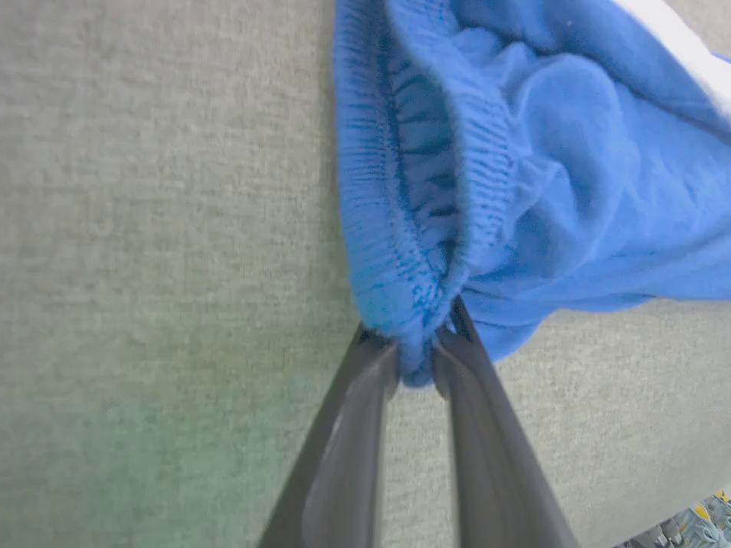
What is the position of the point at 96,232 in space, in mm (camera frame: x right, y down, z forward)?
(-67, -10, 98)

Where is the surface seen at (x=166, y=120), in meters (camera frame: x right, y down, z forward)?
(-0.052, -0.040, 0.100)

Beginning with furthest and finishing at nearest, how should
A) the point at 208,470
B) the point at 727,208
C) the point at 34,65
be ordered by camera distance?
the point at 727,208 > the point at 208,470 > the point at 34,65

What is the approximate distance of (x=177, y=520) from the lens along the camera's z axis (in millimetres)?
111

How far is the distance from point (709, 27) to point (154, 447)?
0.325 m

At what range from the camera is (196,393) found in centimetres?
11.1

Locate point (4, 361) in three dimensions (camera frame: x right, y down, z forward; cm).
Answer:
(-8.6, 2.1, 9.4)

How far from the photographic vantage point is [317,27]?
113mm

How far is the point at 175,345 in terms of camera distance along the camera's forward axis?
108 millimetres

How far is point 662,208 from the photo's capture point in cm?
14.5

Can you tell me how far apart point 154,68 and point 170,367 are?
0.260ft

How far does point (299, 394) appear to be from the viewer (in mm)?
119

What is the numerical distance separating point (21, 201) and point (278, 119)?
6.4 cm

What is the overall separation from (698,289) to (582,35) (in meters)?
0.136

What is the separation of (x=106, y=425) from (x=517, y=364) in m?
0.138

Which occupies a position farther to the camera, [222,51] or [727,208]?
[727,208]

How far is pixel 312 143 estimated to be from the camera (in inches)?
4.47

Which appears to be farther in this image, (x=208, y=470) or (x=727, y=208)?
(x=727, y=208)

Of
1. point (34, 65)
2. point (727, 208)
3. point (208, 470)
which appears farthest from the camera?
point (727, 208)

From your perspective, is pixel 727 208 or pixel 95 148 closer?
pixel 95 148

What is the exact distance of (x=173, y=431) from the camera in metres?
0.110

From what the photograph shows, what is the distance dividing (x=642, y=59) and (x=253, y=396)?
7.54 inches

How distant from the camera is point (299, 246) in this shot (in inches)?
4.49
